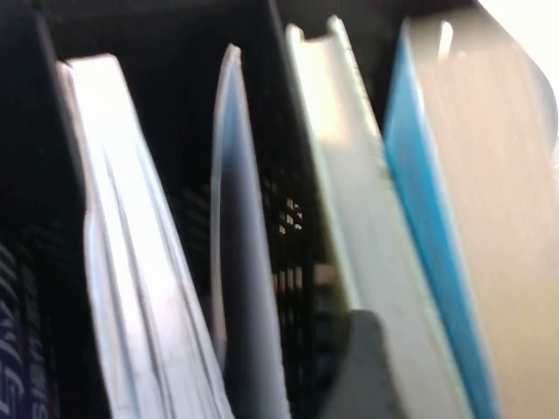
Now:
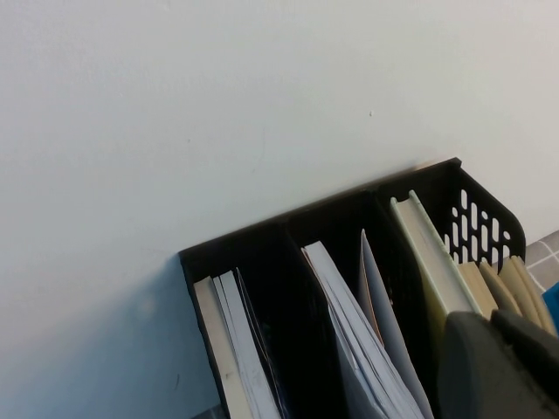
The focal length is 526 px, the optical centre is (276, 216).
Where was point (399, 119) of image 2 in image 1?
out of view
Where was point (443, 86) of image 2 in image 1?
out of view
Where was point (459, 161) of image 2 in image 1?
out of view
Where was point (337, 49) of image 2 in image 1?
out of view
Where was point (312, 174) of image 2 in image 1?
out of view
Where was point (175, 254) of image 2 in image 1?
out of view
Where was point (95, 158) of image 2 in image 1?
out of view
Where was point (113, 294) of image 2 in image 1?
out of view
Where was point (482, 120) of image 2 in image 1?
out of view
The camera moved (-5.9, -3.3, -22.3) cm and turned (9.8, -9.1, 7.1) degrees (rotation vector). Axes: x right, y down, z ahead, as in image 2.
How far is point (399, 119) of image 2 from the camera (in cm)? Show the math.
Match in image 1: out of view, so can't triangulate
Estimated depth ~ 40.4 cm
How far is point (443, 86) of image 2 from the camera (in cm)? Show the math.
Match in image 1: out of view, so can't triangulate
Estimated depth ~ 40.3 cm
